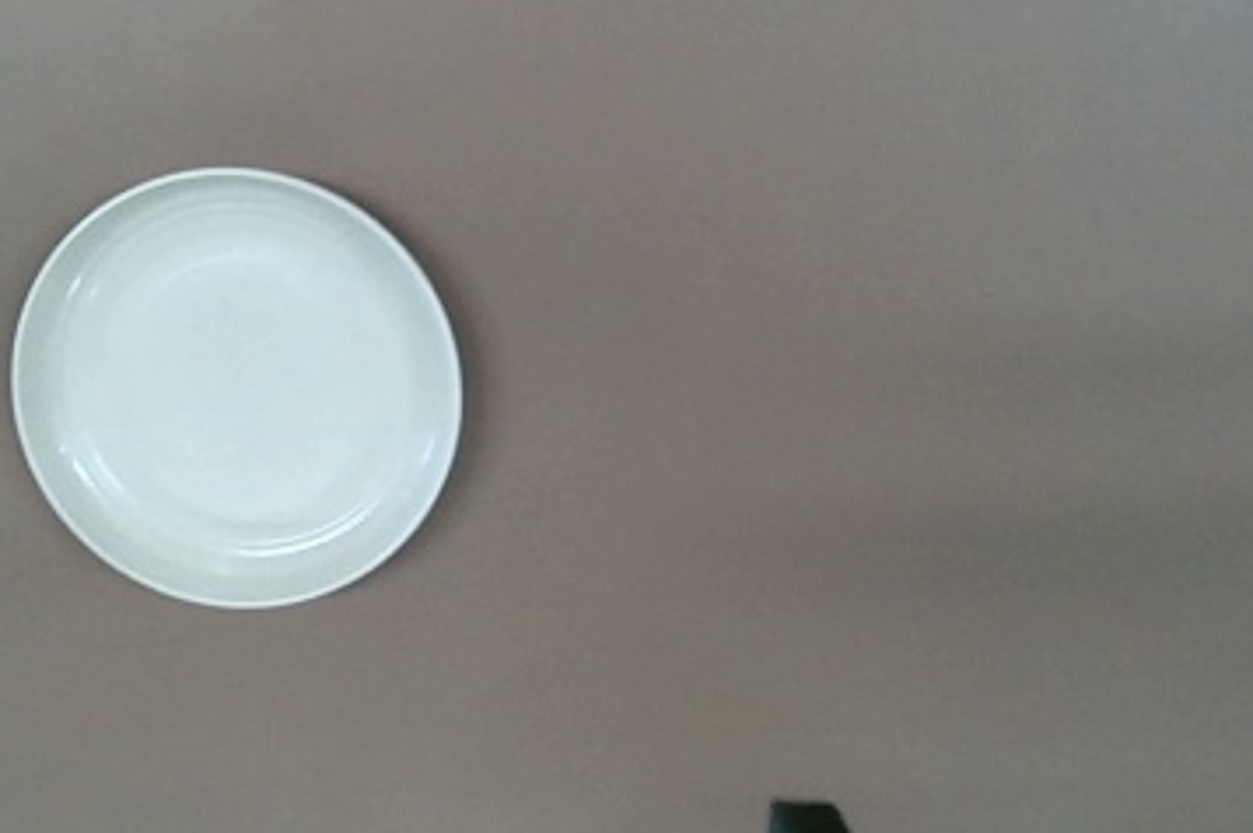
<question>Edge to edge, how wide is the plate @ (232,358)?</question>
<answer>7.8 inches</answer>
